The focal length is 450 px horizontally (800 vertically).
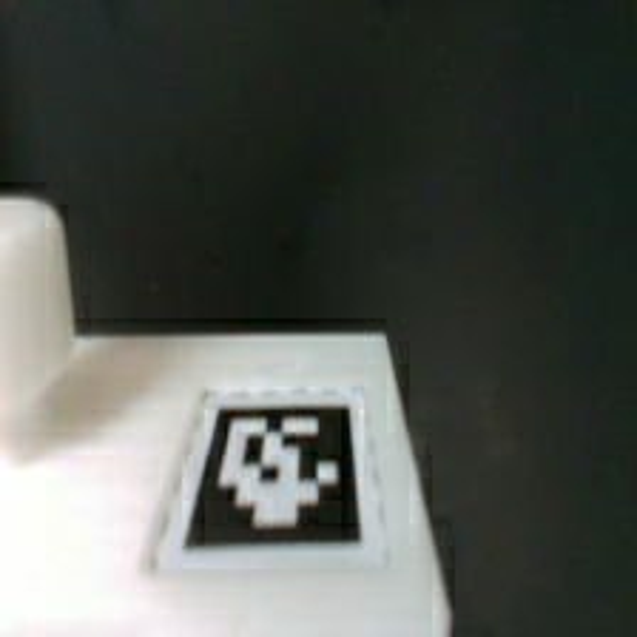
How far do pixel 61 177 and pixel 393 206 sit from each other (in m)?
0.092

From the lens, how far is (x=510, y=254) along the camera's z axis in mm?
128

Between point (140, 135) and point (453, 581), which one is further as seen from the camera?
point (453, 581)

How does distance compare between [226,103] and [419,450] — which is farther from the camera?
[419,450]

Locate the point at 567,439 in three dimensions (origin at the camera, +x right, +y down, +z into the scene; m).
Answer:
(0.076, 0.022, 0.141)

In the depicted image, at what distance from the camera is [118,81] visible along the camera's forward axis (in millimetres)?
118

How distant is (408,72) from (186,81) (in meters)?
0.058

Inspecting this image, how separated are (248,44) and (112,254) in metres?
0.052

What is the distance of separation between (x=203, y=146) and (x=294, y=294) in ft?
0.111

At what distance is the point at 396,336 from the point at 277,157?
0.046m

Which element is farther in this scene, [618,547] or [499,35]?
[618,547]

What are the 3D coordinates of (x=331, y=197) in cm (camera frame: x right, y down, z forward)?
(0.2, -1.8, 12.4)

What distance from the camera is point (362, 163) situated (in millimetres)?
122

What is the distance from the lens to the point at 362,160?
12.2 cm

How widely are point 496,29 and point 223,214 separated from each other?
77 mm

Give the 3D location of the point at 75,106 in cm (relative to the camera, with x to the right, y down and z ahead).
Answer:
(-6.6, -3.1, 11.9)

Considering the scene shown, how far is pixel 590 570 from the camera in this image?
15.3 cm

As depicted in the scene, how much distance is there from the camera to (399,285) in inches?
5.12

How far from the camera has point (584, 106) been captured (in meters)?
0.119

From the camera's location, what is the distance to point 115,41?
0.116 metres

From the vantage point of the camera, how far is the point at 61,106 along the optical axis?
119 millimetres
